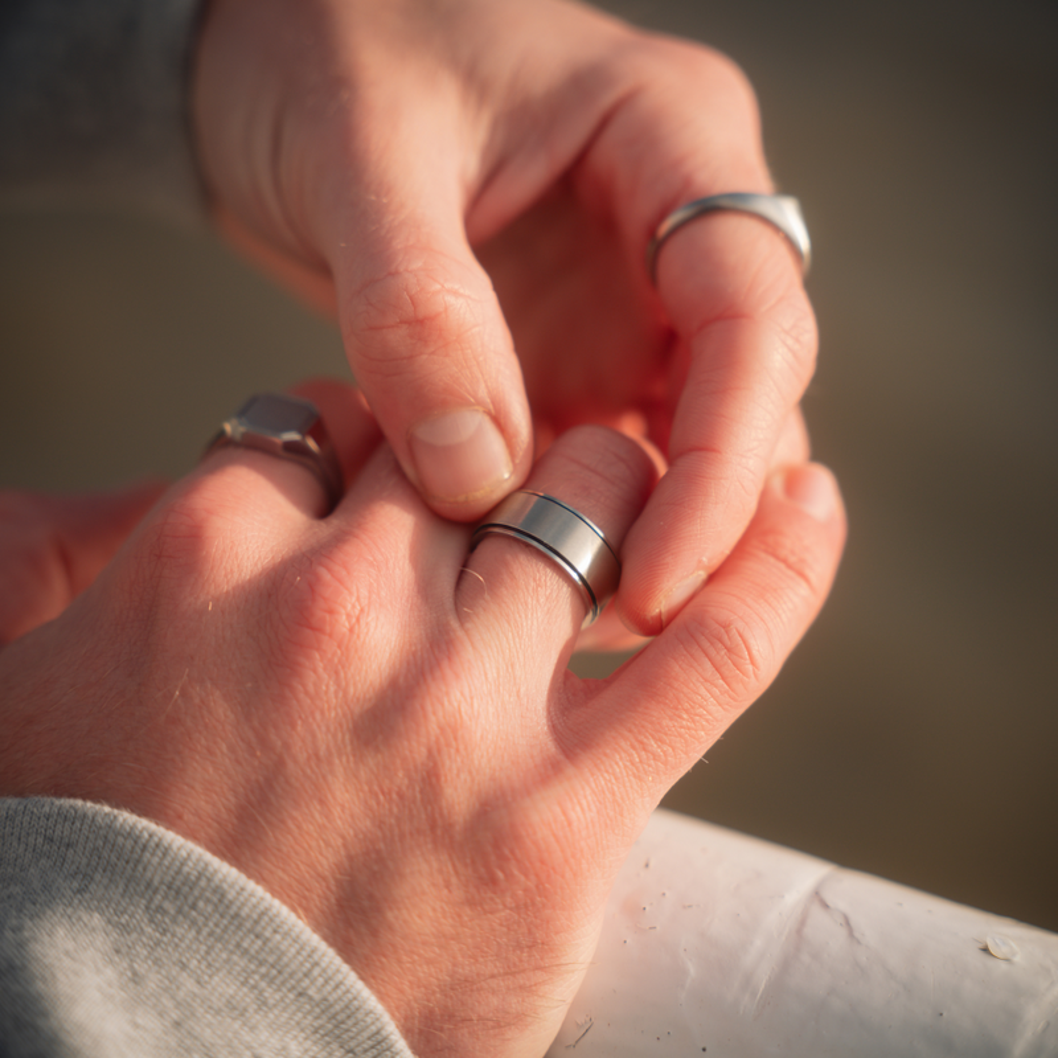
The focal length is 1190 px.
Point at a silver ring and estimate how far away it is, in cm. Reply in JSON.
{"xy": [741, 204], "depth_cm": 18.1}
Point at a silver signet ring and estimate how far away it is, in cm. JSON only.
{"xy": [284, 437], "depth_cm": 16.9}
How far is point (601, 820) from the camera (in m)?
0.15
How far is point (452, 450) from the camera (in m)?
0.16
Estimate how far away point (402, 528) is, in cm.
16.3
